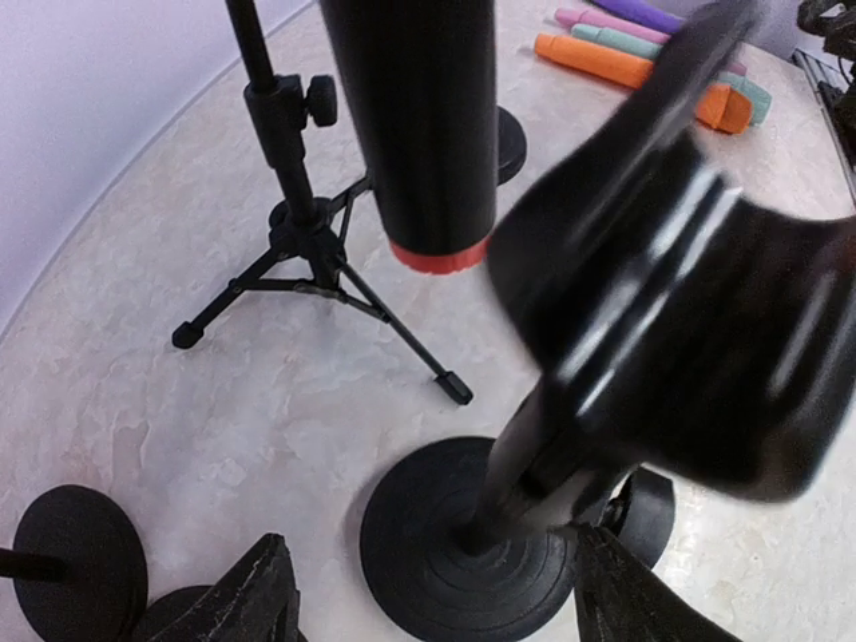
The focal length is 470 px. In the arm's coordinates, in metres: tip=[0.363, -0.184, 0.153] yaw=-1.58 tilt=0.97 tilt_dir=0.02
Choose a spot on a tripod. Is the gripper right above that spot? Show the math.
Tripod: pixel (281, 107)
Spot straight below the gripper: (447, 562)
Offset right in the picture: about -0.056 m
Offset up in the picture: about 0.153 m
Picture right, in the arm's axes = (cos(yaw), sin(yaw)) = (cos(-1.58), sin(-1.58)) = (-0.009, -1.000)
Picture up, in the arm's axes = (-sin(yaw), cos(yaw)) = (1.000, -0.009)
Move = offset right * picture right + offset up * picture up = -0.056 * (-0.009, -1.000) + 0.153 * (1.000, -0.009) = (0.154, 0.055) m
Target = tip + move = (0.363, -0.184) + (0.154, 0.055) = (0.517, -0.129) m
Distance to move = sqrt(0.154^2 + 0.055^2) = 0.164 m
Lined up (within 0.02 m)? 0.164 >= 0.02, so no
